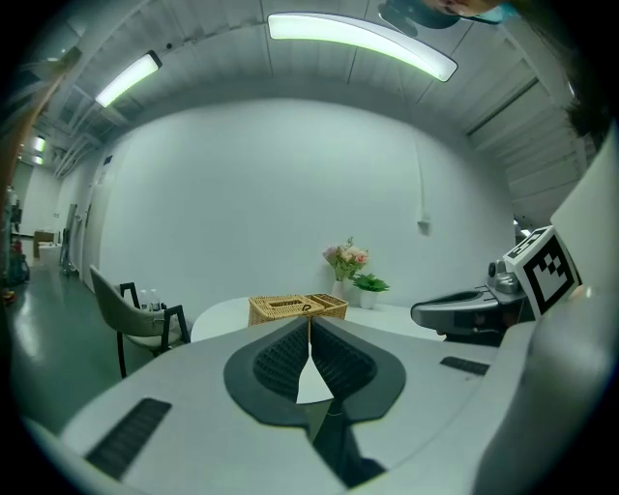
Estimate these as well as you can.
Camera distance of the spot at (377, 210) (inches)?

I'd say 33.7 inches.

I need to know which is nearer the camera, the spot at (347, 376) or the spot at (252, 179).

I'd say the spot at (347, 376).

Say how far the spot at (288, 230) is from the spot at (377, 210). I need it in inches.

Close to 22.2 inches.

depth from camera for the spot at (180, 273)
I need it in inches.

Maybe 32.1 inches.

How far off is the spot at (288, 230) from whoever took this picture (inches)?

Somewhere near 32.9 inches.

From where this photo was taken, how far away is the spot at (253, 187) (inches)?

The depth is 33.4 inches.

